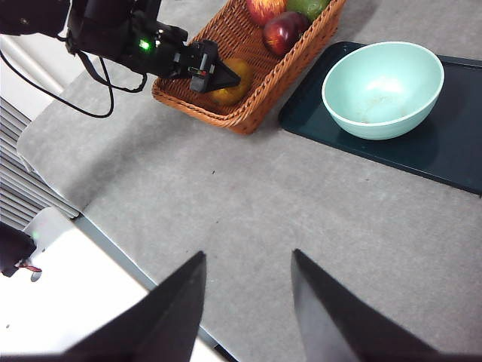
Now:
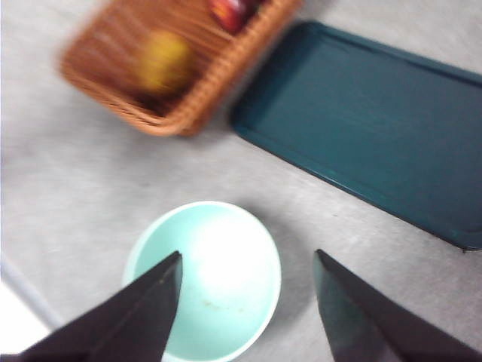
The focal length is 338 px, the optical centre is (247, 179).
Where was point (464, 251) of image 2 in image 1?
[480, 196]
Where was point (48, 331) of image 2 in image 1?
[139, 281]
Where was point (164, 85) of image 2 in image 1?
[229, 93]
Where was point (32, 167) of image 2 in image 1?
[129, 168]
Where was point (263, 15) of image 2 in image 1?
[301, 36]
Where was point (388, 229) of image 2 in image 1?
[413, 186]
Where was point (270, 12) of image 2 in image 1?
[306, 34]
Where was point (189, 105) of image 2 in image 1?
[246, 103]
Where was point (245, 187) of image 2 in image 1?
[292, 166]
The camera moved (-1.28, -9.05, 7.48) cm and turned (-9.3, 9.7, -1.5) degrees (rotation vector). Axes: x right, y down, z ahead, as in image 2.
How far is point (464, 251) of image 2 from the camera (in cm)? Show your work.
Same point in image 1: (480, 196)
Lens distortion: small
Corrected for the turn = (480, 196) rotated by (9.3, -9.7, 1.5) degrees = (405, 147)
Shift in y = 147 - 251 = -104 px
Pixels from centre = 147 - 179 = -32 px
Depth = (focal length · move down - pixels from centre · move ahead) / shift = (338 · (-9.05) - (-32) · 7.48) / (-104) = (-3058.9 - (-239.36)) / (-104) = -2819.54 / (-104) = 27.1 cm
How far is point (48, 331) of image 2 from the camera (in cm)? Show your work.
Same point in image 1: (139, 281)
Lens distortion: small
Corrected for the turn = (139, 281) rotated by (9.3, -9.7, 1.5) degrees = (75, 225)
Shift in y = 225 - 331 = -106 px
Pixels from centre = 225 - 179 = 46 px
Depth = (focal length · move down - pixels from centre · move ahead) / shift = (338 · (-9.05) - 46 · 7.48) / (-106) = (-3058.9 - 344.08) / (-106) = -3402.98 / (-106) = 32.1 cm
